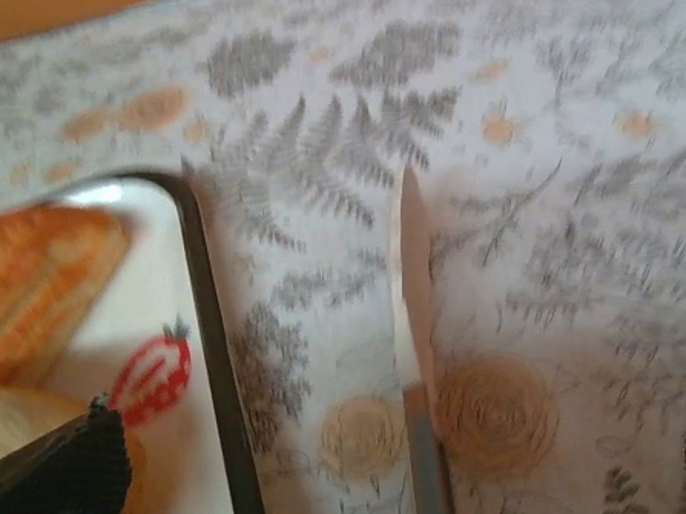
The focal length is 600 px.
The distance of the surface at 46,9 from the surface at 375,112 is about 0.319 metres.
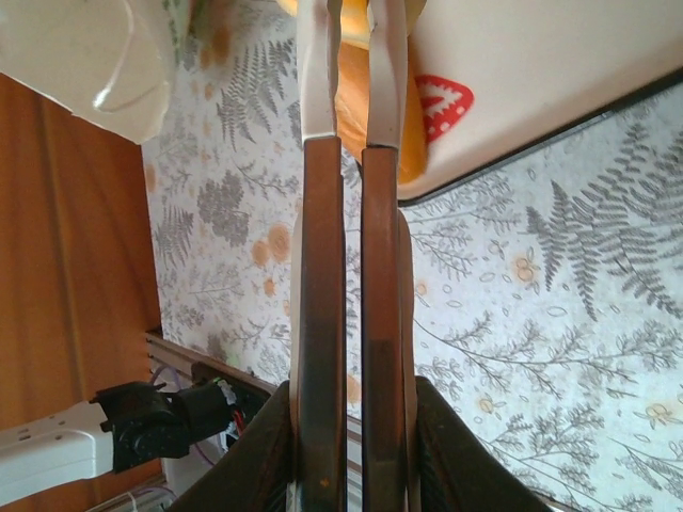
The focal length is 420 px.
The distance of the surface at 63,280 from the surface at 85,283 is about 0.033 metres.
